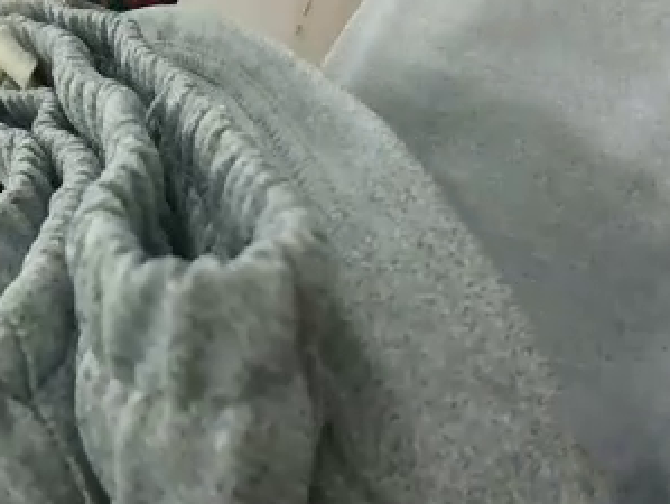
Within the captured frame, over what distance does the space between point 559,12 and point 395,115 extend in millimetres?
88

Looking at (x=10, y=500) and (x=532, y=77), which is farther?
(x=532, y=77)

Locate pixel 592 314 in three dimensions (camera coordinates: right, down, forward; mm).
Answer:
(66, 16, 200)

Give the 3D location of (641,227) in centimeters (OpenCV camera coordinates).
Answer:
(7.7, -0.6, 19.4)

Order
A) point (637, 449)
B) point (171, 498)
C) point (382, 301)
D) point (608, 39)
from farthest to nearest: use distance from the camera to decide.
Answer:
point (608, 39), point (637, 449), point (382, 301), point (171, 498)

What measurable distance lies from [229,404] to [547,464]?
3.9cm

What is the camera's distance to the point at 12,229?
0.115 metres

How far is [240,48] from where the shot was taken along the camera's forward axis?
148 mm

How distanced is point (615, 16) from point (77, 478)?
0.194 m

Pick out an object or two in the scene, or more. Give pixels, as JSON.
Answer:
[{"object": "gathered waistband", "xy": [222, 281]}]

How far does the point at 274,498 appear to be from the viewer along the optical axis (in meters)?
0.082

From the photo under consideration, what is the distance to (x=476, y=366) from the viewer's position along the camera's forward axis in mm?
98

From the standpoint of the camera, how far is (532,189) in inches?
9.19

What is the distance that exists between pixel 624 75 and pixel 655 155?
2.9cm

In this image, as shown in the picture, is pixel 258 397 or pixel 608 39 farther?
pixel 608 39

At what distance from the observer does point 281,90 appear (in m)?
0.137

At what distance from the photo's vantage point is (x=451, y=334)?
0.327ft

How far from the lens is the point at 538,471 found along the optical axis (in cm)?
9.2
